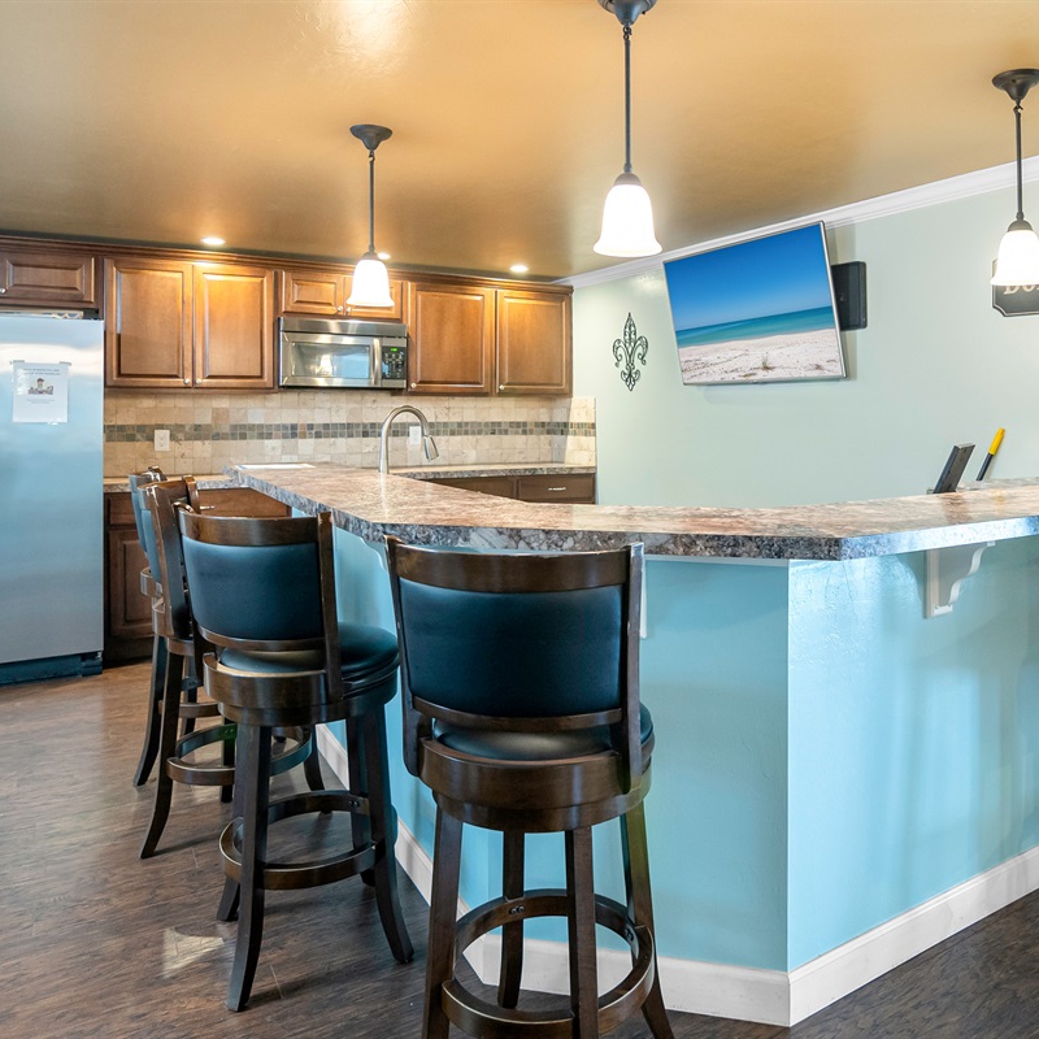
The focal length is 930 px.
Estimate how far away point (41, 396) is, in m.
4.30
